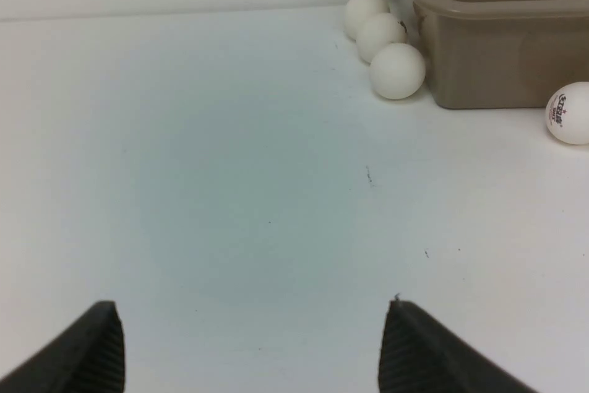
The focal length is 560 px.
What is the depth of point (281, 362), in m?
0.273
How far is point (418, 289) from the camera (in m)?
0.305
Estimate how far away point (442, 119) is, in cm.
42.3
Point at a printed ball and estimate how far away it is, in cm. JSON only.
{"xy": [580, 112], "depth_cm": 36.6}
